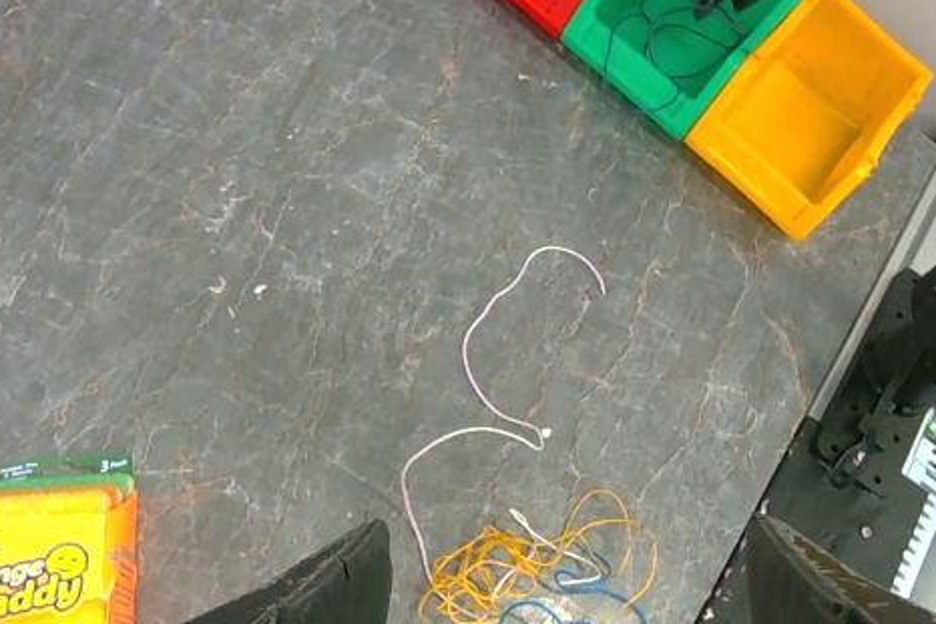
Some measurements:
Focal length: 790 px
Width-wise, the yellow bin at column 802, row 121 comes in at one hundred twenty-two millimetres.
